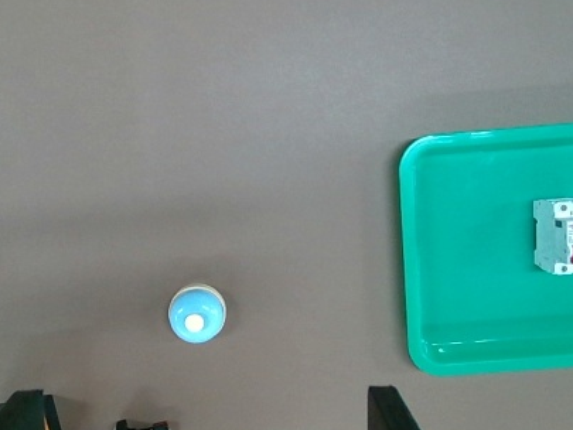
Question: What's the camera's distance to the surface at x=102, y=301 in cm?
Answer: 61.3

Question: distance camera the surface at x=128, y=389
Report lengths in cm.
Answer: 63.0

Question: Now find how far the surface at x=140, y=88 is from the surface at x=460, y=61. Report lengths in cm.
Answer: 34.6

Question: What's the camera depth reading for the surface at x=140, y=88 in cm?
Answer: 58.2

Question: How far does the surface at x=309, y=266 sit from the surface at x=102, y=301 in cm?
Answer: 23.8

